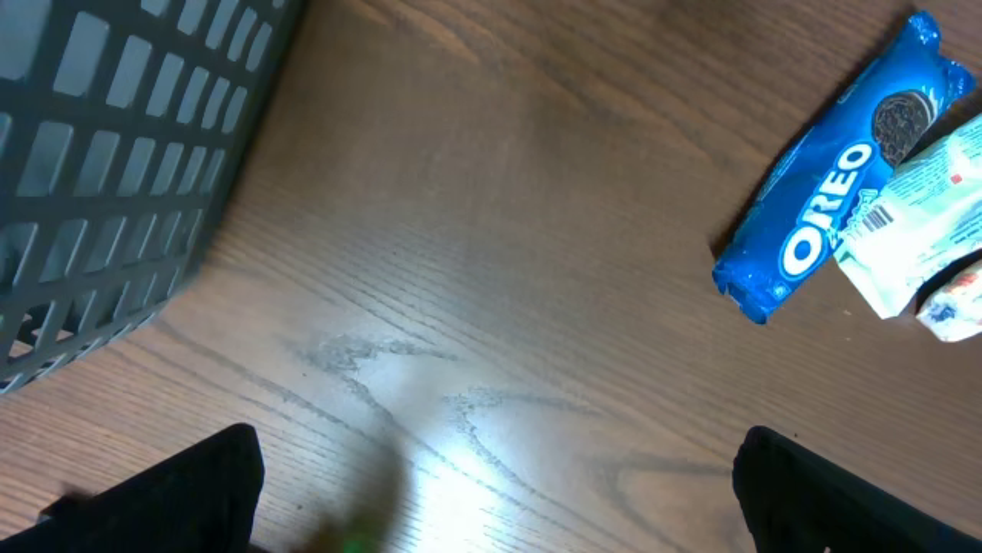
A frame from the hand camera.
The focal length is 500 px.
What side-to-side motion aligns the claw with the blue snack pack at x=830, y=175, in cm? right 20.1
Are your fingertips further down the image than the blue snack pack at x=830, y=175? yes
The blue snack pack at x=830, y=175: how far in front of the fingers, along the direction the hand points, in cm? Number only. 22.1
